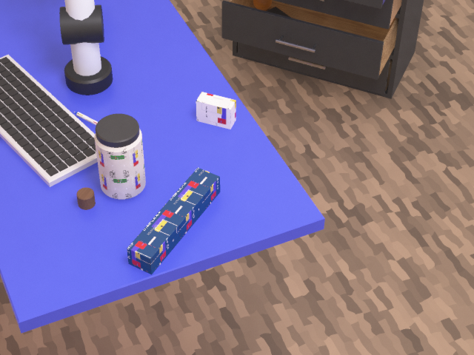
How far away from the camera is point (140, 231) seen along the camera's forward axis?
5.066ft

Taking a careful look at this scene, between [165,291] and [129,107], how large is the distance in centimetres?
92.2

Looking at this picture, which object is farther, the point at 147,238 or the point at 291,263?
the point at 291,263

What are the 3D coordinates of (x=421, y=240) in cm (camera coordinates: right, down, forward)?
(53.2, 18.2, 271.4)

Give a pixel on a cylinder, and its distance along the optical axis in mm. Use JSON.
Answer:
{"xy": [86, 198], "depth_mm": 1559}

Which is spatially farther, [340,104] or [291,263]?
[340,104]

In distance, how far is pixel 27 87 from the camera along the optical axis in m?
1.783

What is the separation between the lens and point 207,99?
5.605 feet

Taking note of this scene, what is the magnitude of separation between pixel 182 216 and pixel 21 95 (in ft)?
1.492

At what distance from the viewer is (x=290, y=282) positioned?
8.535 ft

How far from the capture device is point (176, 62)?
1865mm

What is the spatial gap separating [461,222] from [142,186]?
56.38 inches

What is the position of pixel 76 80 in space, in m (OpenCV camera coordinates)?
(-0.301, -0.181, 1.769)

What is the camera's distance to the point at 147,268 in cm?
147.2

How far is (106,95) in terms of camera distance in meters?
1.792

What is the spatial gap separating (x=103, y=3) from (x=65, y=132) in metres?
0.432

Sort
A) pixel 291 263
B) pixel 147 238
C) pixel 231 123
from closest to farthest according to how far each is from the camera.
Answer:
pixel 147 238
pixel 231 123
pixel 291 263

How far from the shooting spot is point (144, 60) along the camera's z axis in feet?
6.133
